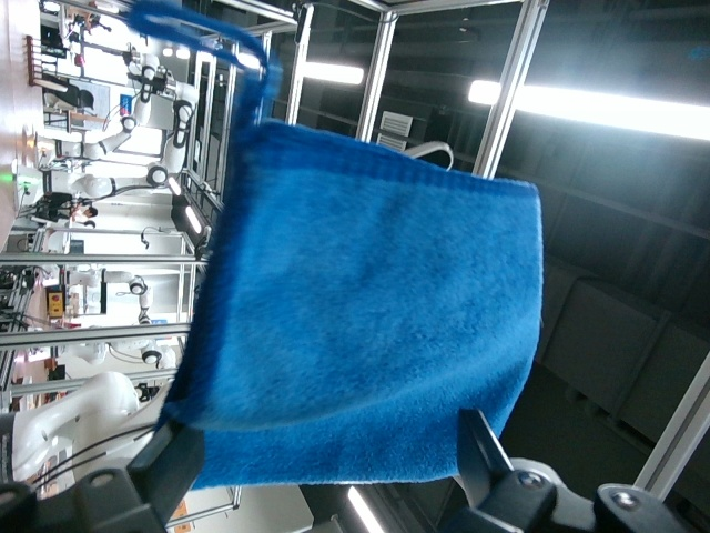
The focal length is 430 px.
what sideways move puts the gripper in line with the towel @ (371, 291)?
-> right by 0.6 inches
